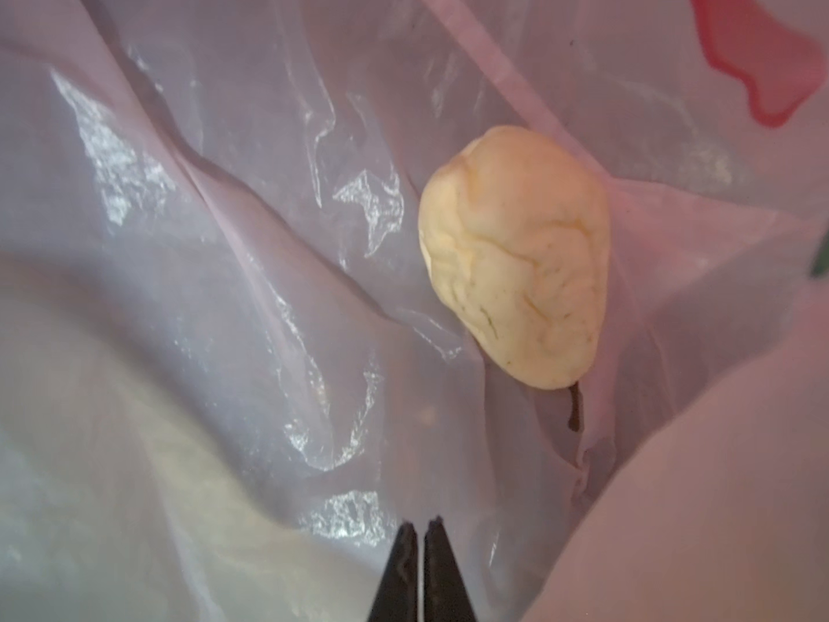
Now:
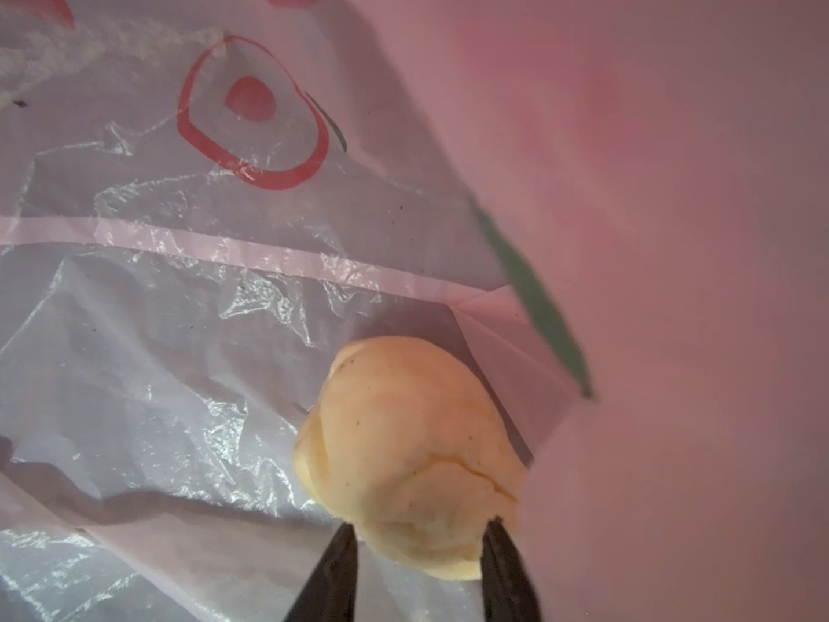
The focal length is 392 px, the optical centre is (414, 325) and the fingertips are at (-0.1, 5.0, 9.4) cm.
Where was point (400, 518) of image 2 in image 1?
[534, 254]
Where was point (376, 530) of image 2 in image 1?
[508, 254]
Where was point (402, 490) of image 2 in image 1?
[545, 232]
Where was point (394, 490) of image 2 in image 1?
[539, 229]
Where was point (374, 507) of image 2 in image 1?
[516, 235]
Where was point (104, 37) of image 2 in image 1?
out of view
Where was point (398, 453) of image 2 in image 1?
[557, 198]
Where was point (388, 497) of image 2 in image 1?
[531, 232]
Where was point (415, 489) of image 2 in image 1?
[557, 236]
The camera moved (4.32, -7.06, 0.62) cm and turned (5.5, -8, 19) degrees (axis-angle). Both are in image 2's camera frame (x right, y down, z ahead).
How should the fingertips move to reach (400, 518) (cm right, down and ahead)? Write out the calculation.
In image 1: (534, 254)
Lens distortion: small
Without the rotation = (534, 254) rotated by (-5.5, 8, -19) degrees = (568, 244)
Disparity in y = 244 - 518 = -274 px
Pixels from centre = 244 - 325 = -81 px
Depth = (focal length * move down - pixels from centre * move ahead) / disparity = (392 * (-7.06) - (-81) * 0.62) / (-274) = (-2767.52 - (-50.22)) / (-274) = -2717.3 / (-274) = 9.9 cm
Right of the camera ≈ -0.3 cm
Down from the camera ≈ 4.6 cm
From the fingertips = (right, down, depth) - fingertips = (-0.3, 4.6, 9.9) - (-0.1, 5.0, 9.4) = (-0.2, -0.4, 0.5) cm
Between the fingers? maybe
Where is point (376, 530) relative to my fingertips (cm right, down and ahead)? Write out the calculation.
In image 1: (508, 254)
Lens distortion: small
Without the rotation = (508, 254) rotated by (-5.5, 8, -19) degrees = (542, 253)
Disparity in y = 253 - 530 = -277 px
Pixels from centre = 253 - 325 = -72 px
Depth = (focal length * move down - pixels from centre * move ahead) / disparity = (392 * (-7.06) - (-72) * 0.62) / (-277) = (-2767.52 - (-44.64)) / (-277) = -2722.88 / (-277) = 9.8 cm
Right of the camera ≈ -1.0 cm
Down from the camera ≈ 4.8 cm
From the fingertips = (right, down, depth) - fingertips = (-1.0, 4.8, 9.8) - (-0.1, 5.0, 9.4) = (-0.9, -0.2, 0.4) cm
Between the fingers? yes
